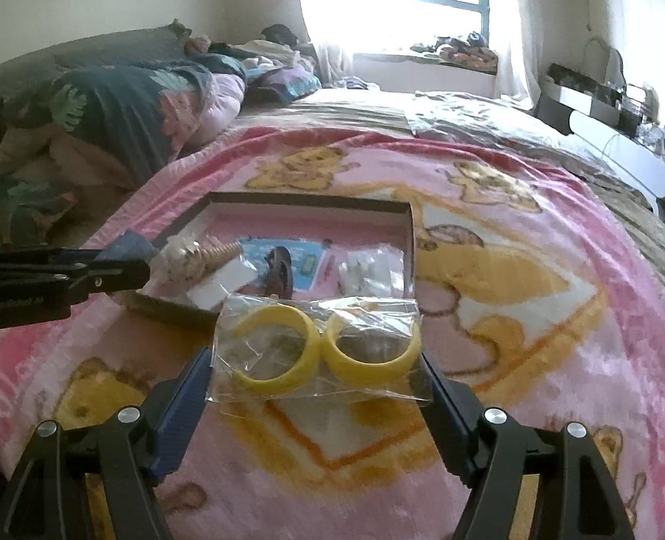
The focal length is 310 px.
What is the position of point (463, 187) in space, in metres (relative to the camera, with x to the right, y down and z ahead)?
(0.241, -0.151, 0.521)

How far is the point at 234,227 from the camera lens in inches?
16.70

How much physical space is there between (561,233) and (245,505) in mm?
540

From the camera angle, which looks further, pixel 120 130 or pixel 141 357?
pixel 120 130

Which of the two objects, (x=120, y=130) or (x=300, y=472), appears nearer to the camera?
(x=300, y=472)

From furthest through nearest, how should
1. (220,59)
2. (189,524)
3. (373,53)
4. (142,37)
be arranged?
1. (373,53)
2. (142,37)
3. (220,59)
4. (189,524)

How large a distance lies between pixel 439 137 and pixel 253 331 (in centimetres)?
77.1

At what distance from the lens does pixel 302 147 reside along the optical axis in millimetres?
687

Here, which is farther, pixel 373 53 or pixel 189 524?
pixel 373 53

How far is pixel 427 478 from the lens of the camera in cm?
16.9

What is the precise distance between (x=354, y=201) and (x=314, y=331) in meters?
0.33

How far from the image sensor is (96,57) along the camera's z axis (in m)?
0.98

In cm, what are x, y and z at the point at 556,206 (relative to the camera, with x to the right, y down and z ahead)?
(43.2, -12.2, 47.8)

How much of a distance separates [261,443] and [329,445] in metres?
0.05

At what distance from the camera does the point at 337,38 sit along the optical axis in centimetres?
214.0

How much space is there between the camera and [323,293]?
0.32m

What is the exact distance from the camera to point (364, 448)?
0.625 ft

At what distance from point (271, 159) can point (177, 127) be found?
0.22m

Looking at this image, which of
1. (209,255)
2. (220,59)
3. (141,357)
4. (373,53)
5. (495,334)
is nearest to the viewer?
(141,357)

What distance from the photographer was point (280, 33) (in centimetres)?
209.1

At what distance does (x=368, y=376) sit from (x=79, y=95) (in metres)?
0.64

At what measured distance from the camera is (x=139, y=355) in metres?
0.25

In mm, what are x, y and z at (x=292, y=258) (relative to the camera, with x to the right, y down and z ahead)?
(-46, -13, 358)
